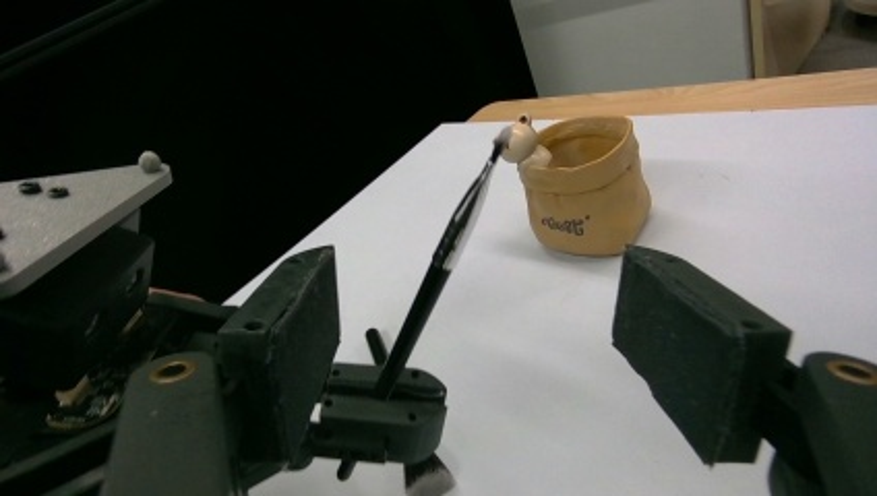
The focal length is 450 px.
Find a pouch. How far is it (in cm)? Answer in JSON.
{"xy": [584, 195], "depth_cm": 28.2}
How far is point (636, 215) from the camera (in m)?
0.30
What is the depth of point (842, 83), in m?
0.37
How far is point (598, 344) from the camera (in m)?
0.26
